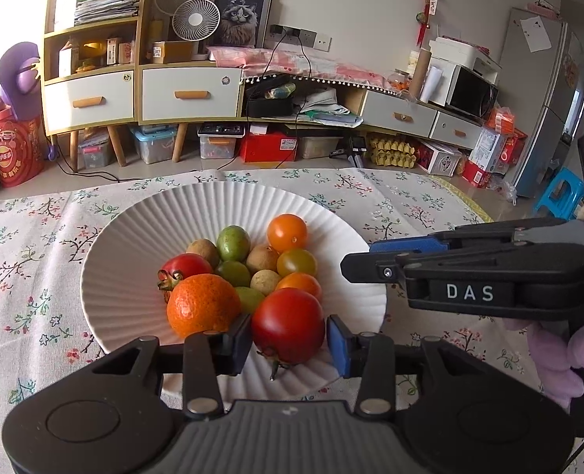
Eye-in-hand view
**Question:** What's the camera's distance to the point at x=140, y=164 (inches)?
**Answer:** 40.9

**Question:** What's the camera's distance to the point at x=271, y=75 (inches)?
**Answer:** 38.7

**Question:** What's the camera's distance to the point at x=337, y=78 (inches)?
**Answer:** 42.3

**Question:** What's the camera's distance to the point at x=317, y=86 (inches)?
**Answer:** 45.1

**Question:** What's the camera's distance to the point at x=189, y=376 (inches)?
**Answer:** 2.8

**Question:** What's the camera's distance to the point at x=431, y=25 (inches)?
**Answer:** 47.9

